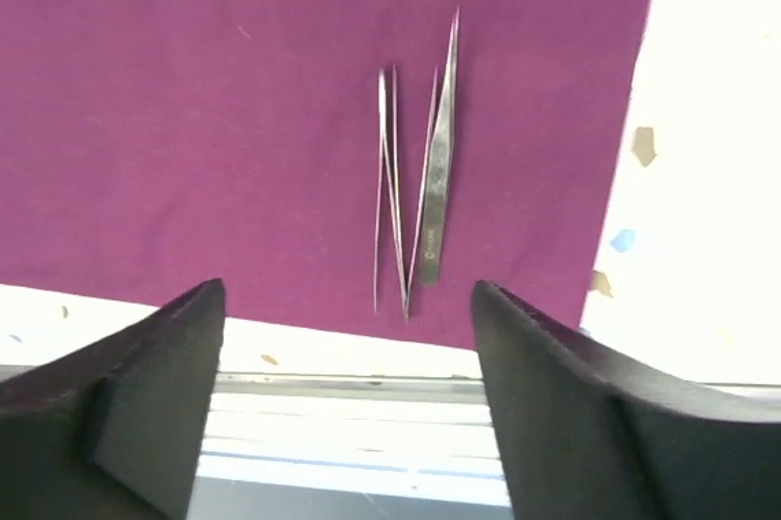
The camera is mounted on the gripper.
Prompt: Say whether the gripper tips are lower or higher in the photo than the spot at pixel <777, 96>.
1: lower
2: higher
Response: 1

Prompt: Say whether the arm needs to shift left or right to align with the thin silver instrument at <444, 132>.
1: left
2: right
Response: 2

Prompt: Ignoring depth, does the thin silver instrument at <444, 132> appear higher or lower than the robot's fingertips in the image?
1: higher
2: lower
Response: 1

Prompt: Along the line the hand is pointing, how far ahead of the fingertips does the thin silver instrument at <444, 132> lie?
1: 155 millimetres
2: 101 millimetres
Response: 2

